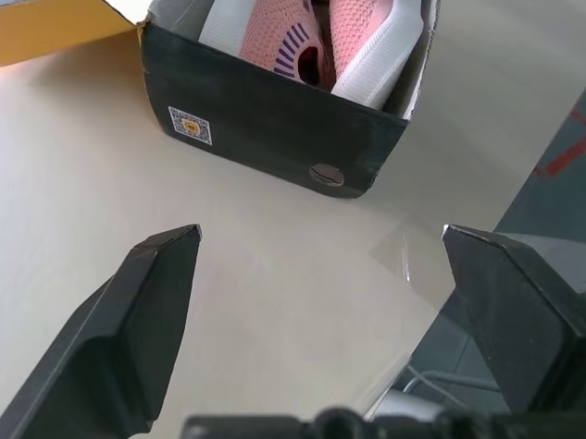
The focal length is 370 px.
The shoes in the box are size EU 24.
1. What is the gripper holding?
Nothing
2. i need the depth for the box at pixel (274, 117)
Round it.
~17 cm
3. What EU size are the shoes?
EU 24
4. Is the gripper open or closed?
Open
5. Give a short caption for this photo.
A robot gripper faces an open dark shoebox with pink and white shoes on a pale tabletop.
